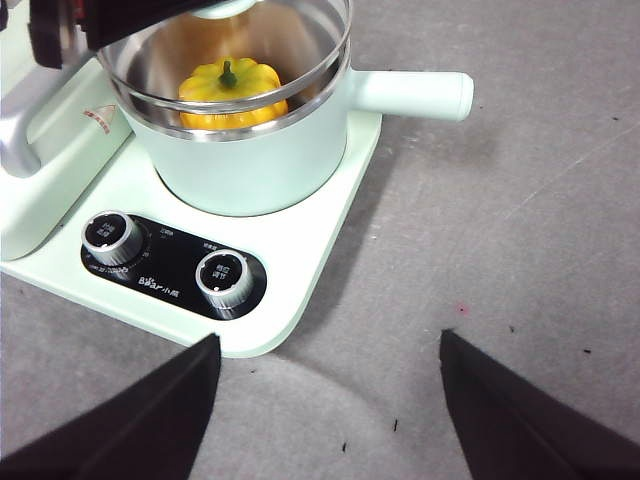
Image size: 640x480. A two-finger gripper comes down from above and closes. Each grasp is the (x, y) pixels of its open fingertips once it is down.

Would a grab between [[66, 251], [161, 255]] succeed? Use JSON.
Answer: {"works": true}

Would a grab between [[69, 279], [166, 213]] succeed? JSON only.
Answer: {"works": false, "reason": "blocked"}

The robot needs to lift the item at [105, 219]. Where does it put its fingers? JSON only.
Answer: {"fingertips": [[102, 206], [135, 282]]}

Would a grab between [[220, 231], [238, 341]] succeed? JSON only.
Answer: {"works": false, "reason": "blocked"}

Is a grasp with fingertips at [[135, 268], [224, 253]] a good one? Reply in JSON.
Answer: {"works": false, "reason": "finger_hits_object"}

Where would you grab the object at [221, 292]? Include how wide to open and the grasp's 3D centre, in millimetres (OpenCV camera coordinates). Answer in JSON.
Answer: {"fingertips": [[190, 295], [268, 272]], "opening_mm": 52, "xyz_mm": [-64, 29, 295]}

